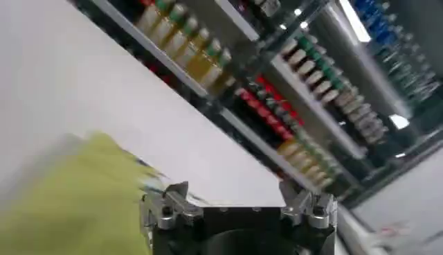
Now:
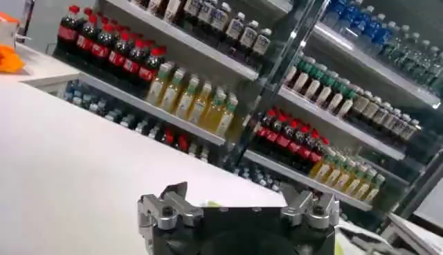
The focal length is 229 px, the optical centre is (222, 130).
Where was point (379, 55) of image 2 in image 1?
[376, 55]
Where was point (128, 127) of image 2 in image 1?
hidden
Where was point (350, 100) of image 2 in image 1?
[336, 91]
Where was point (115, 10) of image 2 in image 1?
out of view
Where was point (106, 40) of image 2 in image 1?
out of view
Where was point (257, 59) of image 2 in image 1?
[262, 20]
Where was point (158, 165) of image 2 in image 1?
[135, 80]
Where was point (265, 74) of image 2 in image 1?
[264, 39]
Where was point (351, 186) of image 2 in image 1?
[310, 170]
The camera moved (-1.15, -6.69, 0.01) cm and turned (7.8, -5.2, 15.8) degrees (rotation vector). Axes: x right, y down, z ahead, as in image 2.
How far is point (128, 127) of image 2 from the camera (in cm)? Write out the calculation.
Match in image 1: hidden, so can't triangulate
Depth by eye ≈ 110.6 cm
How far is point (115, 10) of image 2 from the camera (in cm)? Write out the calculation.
Match in image 1: out of view, so can't triangulate
Depth by eye ≈ 123.0 cm
